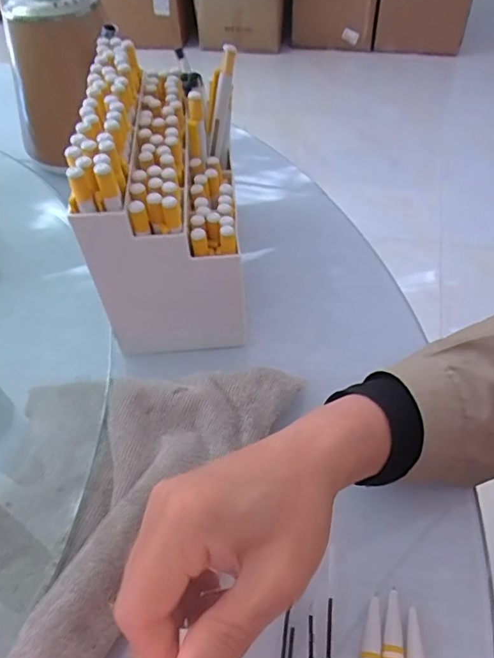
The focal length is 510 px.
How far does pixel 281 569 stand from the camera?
0.642 ft

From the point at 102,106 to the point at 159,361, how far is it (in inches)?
7.34

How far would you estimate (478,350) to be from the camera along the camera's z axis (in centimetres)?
31.1

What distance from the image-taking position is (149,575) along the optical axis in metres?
0.191

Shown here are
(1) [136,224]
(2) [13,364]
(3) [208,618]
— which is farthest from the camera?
(2) [13,364]

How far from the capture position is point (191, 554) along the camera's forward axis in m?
0.192

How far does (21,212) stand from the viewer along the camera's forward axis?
69.3cm

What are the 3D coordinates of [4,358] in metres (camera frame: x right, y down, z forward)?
(-0.360, 0.045, 0.773)

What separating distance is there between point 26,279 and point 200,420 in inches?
20.10

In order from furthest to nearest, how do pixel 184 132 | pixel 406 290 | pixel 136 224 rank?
pixel 406 290
pixel 184 132
pixel 136 224

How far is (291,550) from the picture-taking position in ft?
0.657

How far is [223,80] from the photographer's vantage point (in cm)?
39.3

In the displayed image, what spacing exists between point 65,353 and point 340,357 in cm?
54.5

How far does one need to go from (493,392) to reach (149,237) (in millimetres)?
230

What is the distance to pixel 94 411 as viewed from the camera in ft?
1.153

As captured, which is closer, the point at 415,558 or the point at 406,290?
the point at 415,558

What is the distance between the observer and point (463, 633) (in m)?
0.270

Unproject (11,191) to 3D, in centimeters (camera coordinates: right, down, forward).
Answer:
(-29.7, -17.1, 67.1)

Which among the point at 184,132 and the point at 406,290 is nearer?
the point at 184,132

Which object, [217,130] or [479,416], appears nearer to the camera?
[479,416]

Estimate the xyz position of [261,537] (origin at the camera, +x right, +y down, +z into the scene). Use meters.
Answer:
(0.006, 0.083, 0.199)

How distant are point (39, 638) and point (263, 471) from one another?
0.136m

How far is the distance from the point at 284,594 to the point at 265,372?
179 millimetres
